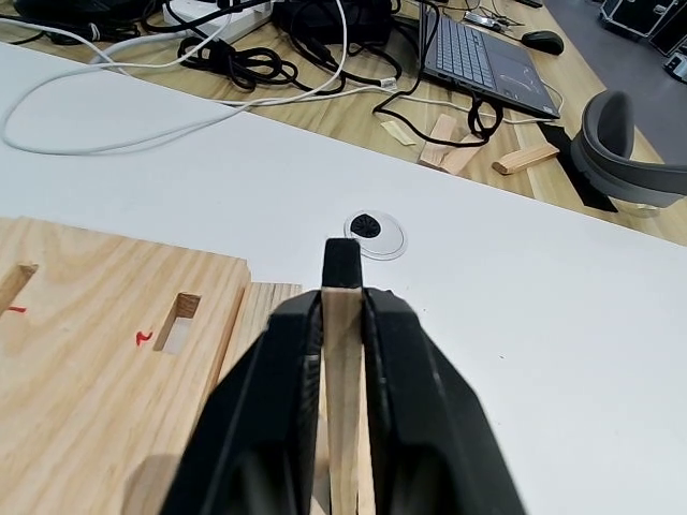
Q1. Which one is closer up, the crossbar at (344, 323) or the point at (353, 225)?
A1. the crossbar at (344, 323)

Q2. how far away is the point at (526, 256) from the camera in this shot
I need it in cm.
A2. 30.7 centimeters

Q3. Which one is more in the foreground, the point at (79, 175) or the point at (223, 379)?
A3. the point at (223, 379)

